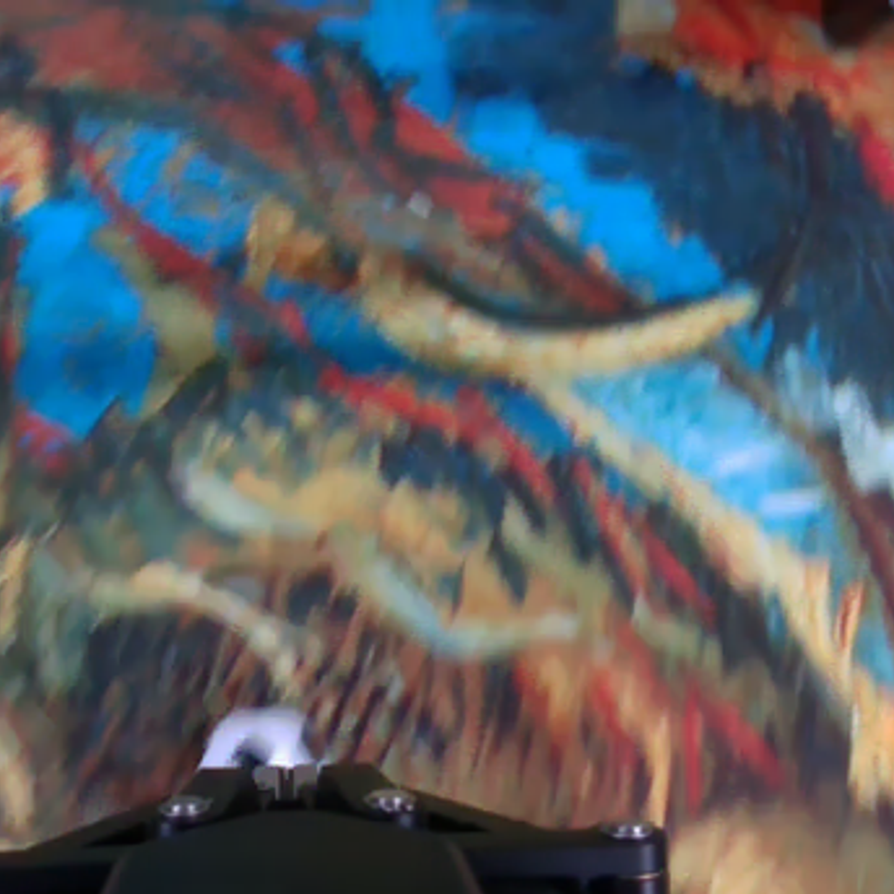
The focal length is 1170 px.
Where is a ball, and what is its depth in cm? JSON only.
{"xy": [250, 741], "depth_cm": 30.7}
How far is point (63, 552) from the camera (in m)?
0.333
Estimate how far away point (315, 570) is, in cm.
33.2
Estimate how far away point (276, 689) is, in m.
0.335
